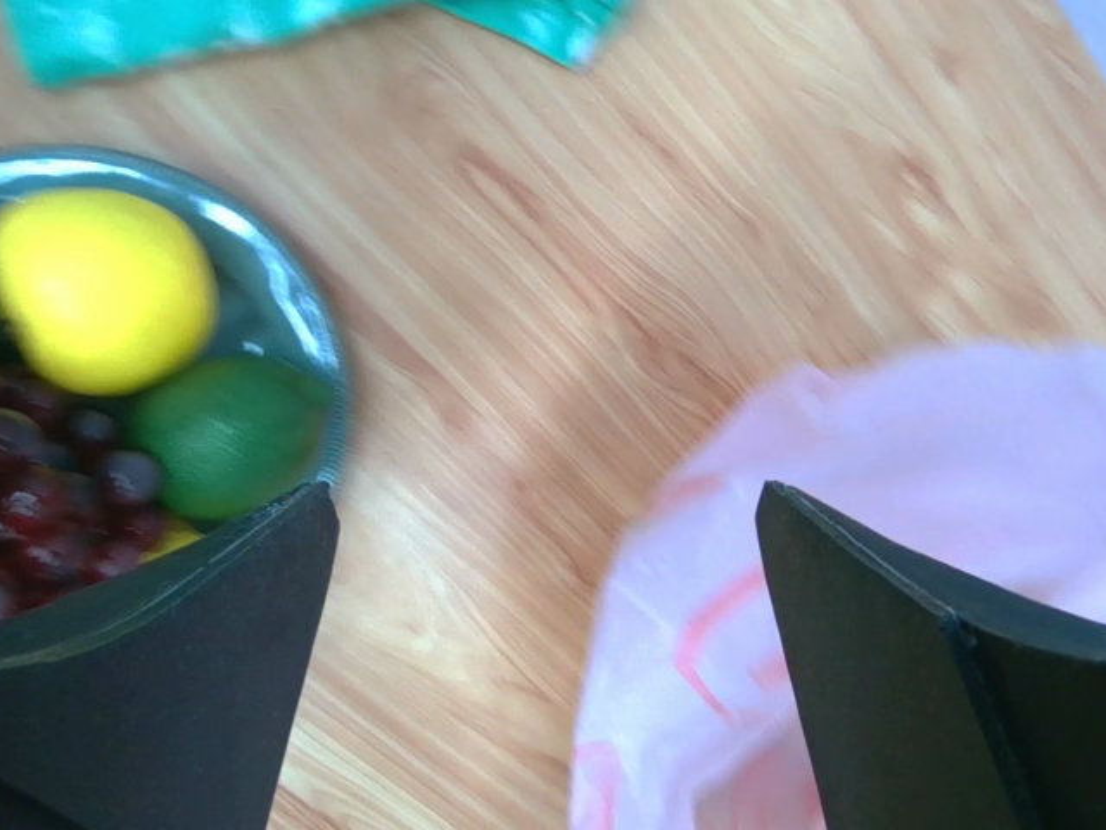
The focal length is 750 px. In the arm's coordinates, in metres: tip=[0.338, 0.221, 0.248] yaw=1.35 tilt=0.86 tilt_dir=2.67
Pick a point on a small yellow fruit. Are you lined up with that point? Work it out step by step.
Small yellow fruit: at (94, 263)
Spot straight below the gripper: (420, 420)
Gap right in the image ≈ -0.123 m
Gap up in the image ≈ 0.066 m
Image right, in the arm's axes = (cos(yaw), sin(yaw)) = (cos(1.35), sin(1.35)) = (0.219, 0.976)
Image up, in the arm's axes = (-sin(yaw), cos(yaw)) = (-0.976, 0.219)
Move = gap right × image right + gap up × image up = -0.123 × (0.219, 0.976) + 0.066 × (-0.976, 0.219) = (-0.091, -0.106) m
New position = tip + move = (0.338, 0.221) + (-0.091, -0.106) = (0.247, 0.115) m
Length of the move = √((-0.091)² + (-0.106)²) = 0.140 m
Lined up (within 0.02 m)? 0.140 ≥ 0.02, so no
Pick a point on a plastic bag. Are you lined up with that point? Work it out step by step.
Plastic bag: at (88, 38)
Spot straight below the gripper: (420, 420)
Gap right in the image ≈ -0.137 m
Gap up in the image ≈ 0.164 m
Image right, in the arm's axes = (cos(yaw), sin(yaw)) = (cos(1.35), sin(1.35)) = (0.219, 0.976)
Image up, in the arm's axes = (-sin(yaw), cos(yaw)) = (-0.976, 0.219)
Move = gap right × image right + gap up × image up = -0.137 × (0.219, 0.976) + 0.164 × (-0.976, 0.219) = (-0.190, -0.098) m
New position = tip + move = (0.338, 0.221) + (-0.190, -0.098) = (0.148, 0.123) m
Length of the move = √((-0.190)² + (-0.098)²) = 0.214 m
Lined up (within 0.02 m)? 0.214 ≥ 0.02, so no
